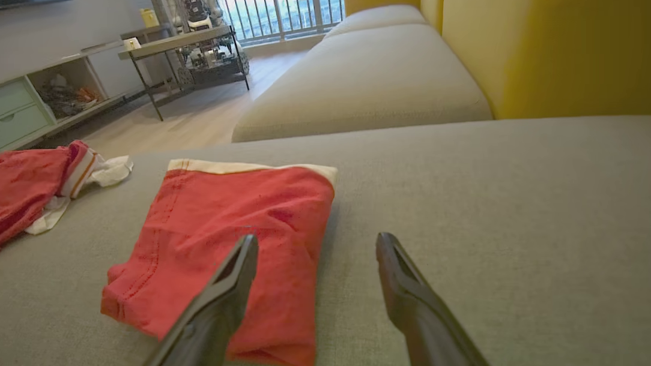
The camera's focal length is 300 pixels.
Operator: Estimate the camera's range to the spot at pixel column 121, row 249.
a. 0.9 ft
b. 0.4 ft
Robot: a
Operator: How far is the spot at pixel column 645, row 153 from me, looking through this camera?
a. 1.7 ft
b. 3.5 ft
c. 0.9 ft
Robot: c
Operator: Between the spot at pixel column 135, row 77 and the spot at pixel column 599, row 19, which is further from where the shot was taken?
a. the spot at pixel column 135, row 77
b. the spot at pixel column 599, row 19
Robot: a
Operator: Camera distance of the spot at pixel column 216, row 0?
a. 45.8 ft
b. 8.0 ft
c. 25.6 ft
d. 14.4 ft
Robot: b
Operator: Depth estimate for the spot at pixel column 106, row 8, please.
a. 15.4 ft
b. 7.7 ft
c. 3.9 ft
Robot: b
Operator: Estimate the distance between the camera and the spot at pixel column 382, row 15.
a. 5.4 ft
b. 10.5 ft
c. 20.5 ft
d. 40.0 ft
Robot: a
